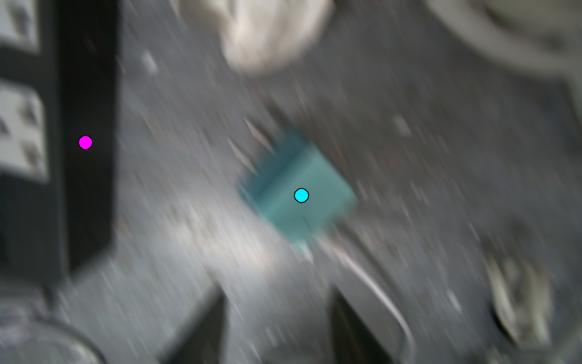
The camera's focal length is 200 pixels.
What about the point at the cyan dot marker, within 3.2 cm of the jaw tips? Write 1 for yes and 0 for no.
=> 0
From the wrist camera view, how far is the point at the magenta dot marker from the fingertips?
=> 11.9 cm
